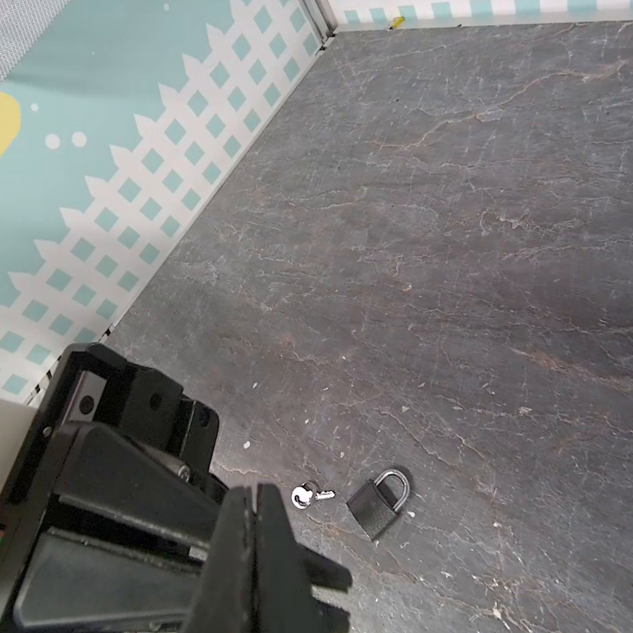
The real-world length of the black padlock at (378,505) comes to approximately five centimetres.
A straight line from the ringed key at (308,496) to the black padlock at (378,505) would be seven centimetres long.
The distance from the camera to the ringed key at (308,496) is thirty-seven centimetres.
